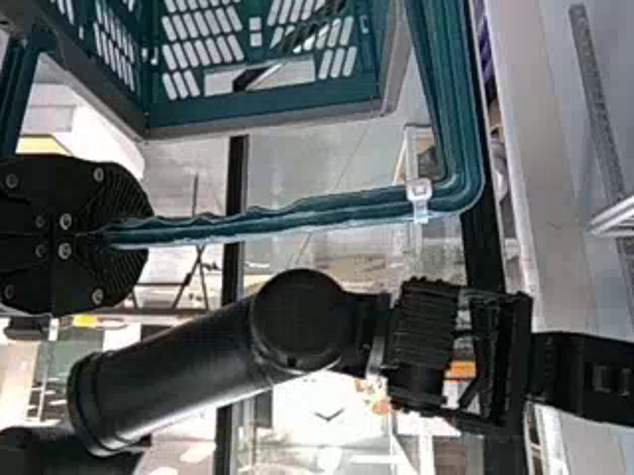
If I'm looking through this camera, how far away is the teal plastic handle at <331, 214>?
Answer: about 18.2cm
Which has the larger distance to the camera, the spot at <222, 375> or the spot at <369, 86>?
Answer: the spot at <369, 86>
how far away is the spot at <222, 375> from the teal plastic handle at <331, 214>
Answer: about 18.8cm
Is the spot at <105, 416> less than 20cm away from where the picture was taken? True or false?
Answer: false
does the spot at <456, 26> exceed 41cm in distance from the camera
True or false?
Answer: false
does the spot at <306, 315> sit further than 70cm away from the lens
True or false?
Answer: false
How long would a straight line from the spot at <179, 64> to the spot at <369, 86> be?
Answer: about 18.8cm
